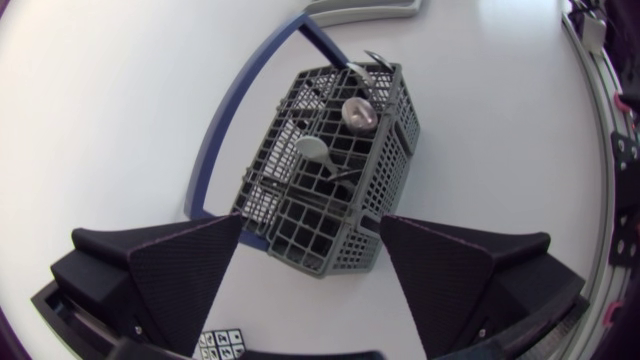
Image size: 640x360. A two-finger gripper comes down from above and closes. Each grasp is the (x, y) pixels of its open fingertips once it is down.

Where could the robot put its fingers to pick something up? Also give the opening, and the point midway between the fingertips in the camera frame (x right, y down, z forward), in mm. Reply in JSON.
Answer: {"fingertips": [[249, 106], [270, 105]], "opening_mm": 32, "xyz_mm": [-43, -48, 182]}

